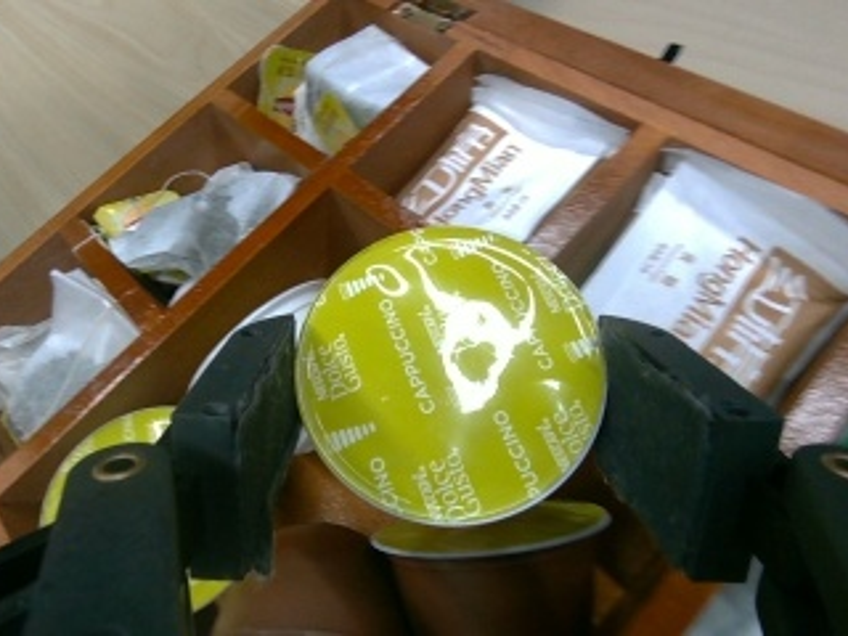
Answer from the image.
- I'd like to know the width of the yellow-green foil lid at 451,364. In cm, please. A rough figure will do. Spell it out.
- five centimetres
